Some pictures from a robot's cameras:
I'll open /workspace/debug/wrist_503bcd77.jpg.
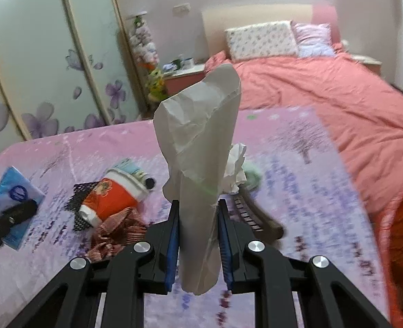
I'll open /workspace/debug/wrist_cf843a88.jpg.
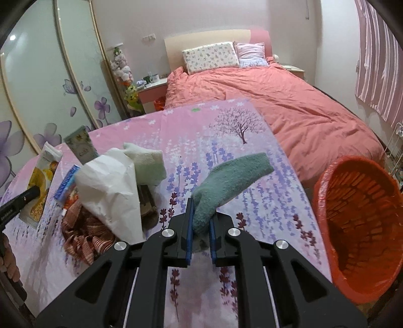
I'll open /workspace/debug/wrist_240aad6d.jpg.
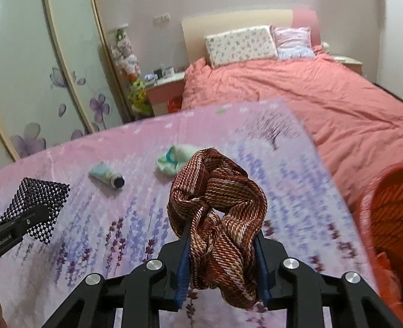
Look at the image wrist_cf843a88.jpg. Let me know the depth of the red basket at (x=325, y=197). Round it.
Roughly 16 centimeters.
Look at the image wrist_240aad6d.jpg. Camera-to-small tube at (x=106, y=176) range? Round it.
Roughly 30 centimeters.
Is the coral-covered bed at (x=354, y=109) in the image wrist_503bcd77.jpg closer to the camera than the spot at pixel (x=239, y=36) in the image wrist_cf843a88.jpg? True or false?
True.
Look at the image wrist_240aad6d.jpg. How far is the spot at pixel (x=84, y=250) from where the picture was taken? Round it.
Roughly 22 centimeters.
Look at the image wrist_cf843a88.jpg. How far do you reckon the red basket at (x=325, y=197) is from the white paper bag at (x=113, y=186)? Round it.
Roughly 27 centimeters.
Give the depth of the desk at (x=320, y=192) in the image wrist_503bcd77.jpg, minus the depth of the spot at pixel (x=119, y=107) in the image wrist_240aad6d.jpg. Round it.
-197 centimeters.
